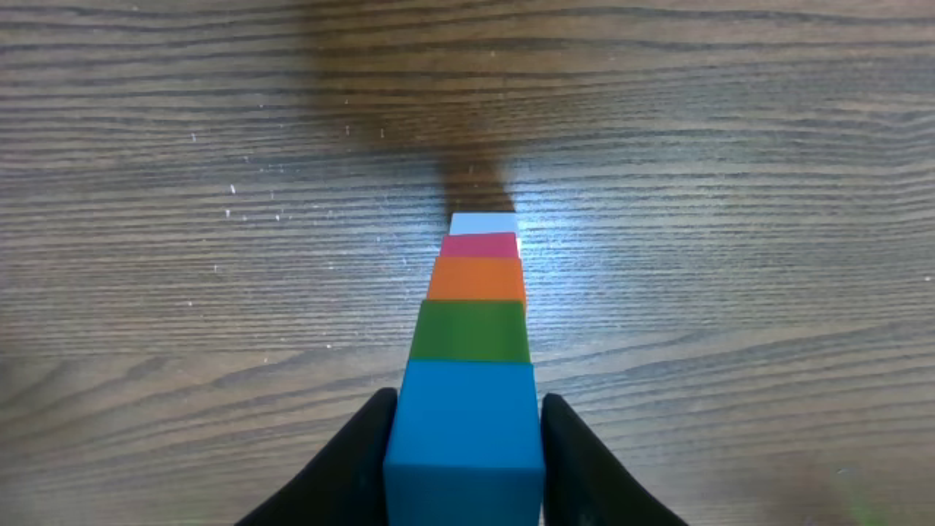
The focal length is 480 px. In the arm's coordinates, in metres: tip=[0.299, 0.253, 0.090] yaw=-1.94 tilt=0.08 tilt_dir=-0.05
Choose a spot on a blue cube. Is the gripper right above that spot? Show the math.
Blue cube: pixel (466, 417)
Spot straight below the gripper: (467, 415)
Offset right in the picture ≈ 0.000 m
Offset up in the picture ≈ 0.013 m
Picture right, in the arm's axes = (cos(yaw), sin(yaw)) = (cos(-1.94), sin(-1.94)) = (-0.361, -0.933)
Picture up, in the arm's axes = (-sin(yaw), cos(yaw)) = (0.933, -0.361)
Move = offset right · picture right + offset up · picture up = 0.000 · (-0.361, -0.933) + 0.013 · (0.933, -0.361) = (0.012, -0.005) m
New position = tip + move = (0.299, 0.253) + (0.012, -0.005) = (0.311, 0.248) m
Distance to move = √(0.012² + (-0.005)²) = 0.013 m
Lined up (within 0.02 m)? 0.013 < 0.02, so yes
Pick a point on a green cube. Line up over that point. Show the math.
Green cube: pixel (468, 329)
Spot straight below the gripper: (467, 415)
Offset right in the picture ≈ 0.000 m
Offset up in the picture ≈ 0.015 m
Picture right, in the arm's axes = (cos(yaw), sin(yaw)) = (cos(-1.94), sin(-1.94)) = (-0.361, -0.933)
Picture up, in the arm's axes = (-sin(yaw), cos(yaw)) = (0.933, -0.361)
Move = offset right · picture right + offset up · picture up = 0.000 · (-0.361, -0.933) + 0.015 · (0.933, -0.361) = (0.014, -0.005) m
New position = tip + move = (0.299, 0.253) + (0.014, -0.005) = (0.313, 0.248) m
Distance to move = √(0.014² + (-0.005)²) = 0.015 m
Lined up before the move (within 0.02 m)? 0.015 < 0.02, so yes
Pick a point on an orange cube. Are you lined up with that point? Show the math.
Orange cube: pixel (478, 278)
Spot straight below the gripper: (467, 415)
Offset right in the picture ≈ 0.001 m
Offset up in the picture ≈ 0.016 m
Picture right, in the arm's axes = (cos(yaw), sin(yaw)) = (cos(-1.94), sin(-1.94)) = (-0.361, -0.933)
Picture up, in the arm's axes = (-sin(yaw), cos(yaw)) = (0.933, -0.361)
Move = offset right · picture right + offset up · picture up = 0.001 · (-0.361, -0.933) + 0.016 · (0.933, -0.361) = (0.015, -0.007) m
New position = tip + move = (0.299, 0.253) + (0.015, -0.007) = (0.314, 0.246) m
Distance to move = √(0.015² + (-0.007)²) = 0.017 m
Lined up (within 0.02 m)? 0.017 < 0.02, so yes
